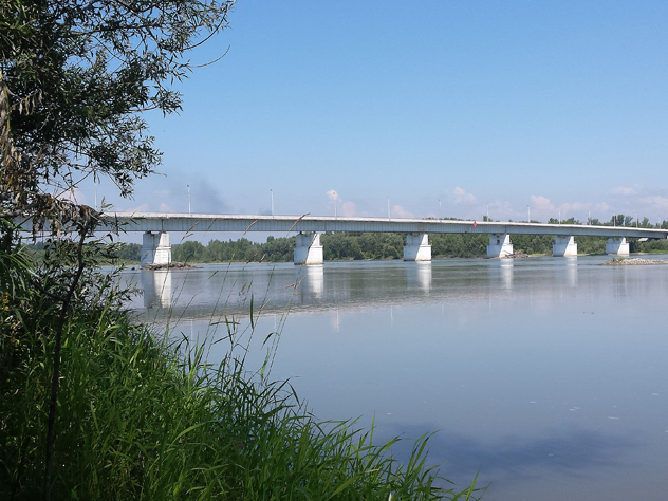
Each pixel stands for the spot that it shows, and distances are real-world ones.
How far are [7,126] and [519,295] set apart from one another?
25.7 m

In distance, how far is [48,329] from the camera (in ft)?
19.7

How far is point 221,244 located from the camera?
48.1 m

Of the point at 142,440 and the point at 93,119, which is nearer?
the point at 142,440

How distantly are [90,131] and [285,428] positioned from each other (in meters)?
5.82

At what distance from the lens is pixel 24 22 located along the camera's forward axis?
6106 mm

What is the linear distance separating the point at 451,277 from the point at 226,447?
43894 millimetres

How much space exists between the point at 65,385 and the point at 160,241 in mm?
71936

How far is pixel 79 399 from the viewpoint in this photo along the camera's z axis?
472cm

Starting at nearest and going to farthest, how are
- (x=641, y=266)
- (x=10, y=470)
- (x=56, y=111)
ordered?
(x=10, y=470) → (x=56, y=111) → (x=641, y=266)

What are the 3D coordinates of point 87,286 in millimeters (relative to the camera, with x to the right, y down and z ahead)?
(-3426, 507, 8635)

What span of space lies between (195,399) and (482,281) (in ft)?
118

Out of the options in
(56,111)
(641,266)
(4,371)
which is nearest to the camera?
(4,371)

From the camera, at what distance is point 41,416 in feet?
15.0

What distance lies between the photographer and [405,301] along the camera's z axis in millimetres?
25279

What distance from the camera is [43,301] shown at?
6.28m

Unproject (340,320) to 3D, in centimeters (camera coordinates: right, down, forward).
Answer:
(22, 216, 1888)

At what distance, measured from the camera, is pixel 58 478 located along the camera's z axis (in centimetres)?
411

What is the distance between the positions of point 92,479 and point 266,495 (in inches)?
45.7

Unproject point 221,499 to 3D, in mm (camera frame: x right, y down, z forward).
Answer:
(-770, 1706, 4229)

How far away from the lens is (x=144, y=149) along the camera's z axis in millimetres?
10820

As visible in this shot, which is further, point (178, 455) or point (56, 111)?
point (56, 111)

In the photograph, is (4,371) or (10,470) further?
(4,371)
